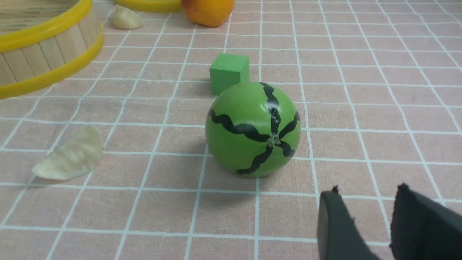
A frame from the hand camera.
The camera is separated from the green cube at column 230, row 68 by 33.7 cm.
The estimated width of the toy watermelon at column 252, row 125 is 7.1 cm.
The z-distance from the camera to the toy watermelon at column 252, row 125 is 22.4 cm.
